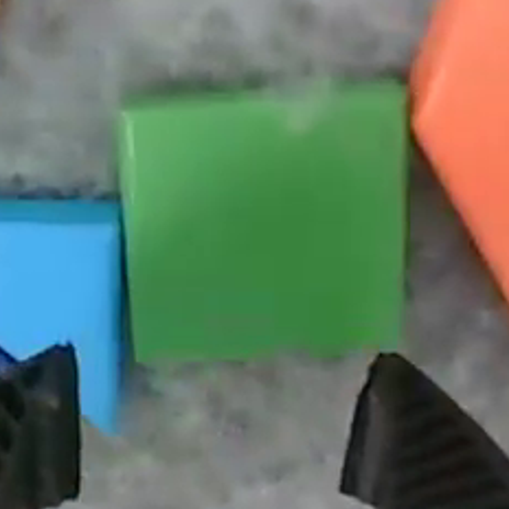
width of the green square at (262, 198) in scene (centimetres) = 3.5
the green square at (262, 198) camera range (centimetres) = 12.3
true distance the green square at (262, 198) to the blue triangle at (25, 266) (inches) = 1.3
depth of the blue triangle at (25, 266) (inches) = 5.2
